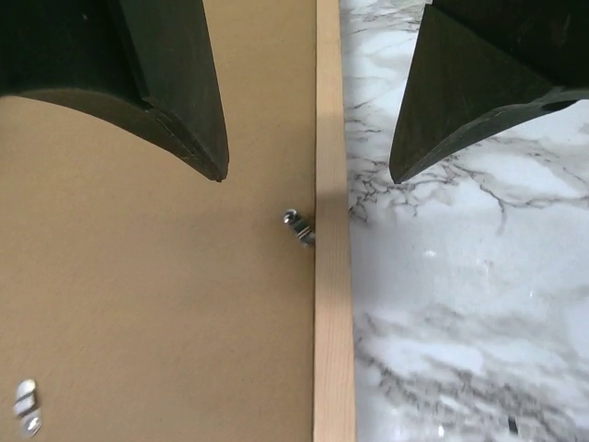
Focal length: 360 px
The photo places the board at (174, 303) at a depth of 173 millimetres.
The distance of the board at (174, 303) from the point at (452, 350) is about 127 millimetres.
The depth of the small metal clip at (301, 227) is 178 millimetres.
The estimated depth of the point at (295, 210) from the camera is 181 millimetres.
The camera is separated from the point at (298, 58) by 234 millimetres.
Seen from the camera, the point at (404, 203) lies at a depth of 183 millimetres.
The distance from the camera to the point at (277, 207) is 185 millimetres.
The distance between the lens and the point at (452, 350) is 150 millimetres.
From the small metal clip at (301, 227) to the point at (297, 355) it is 60 millimetres.
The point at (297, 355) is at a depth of 156 millimetres.
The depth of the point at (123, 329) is 171 millimetres.
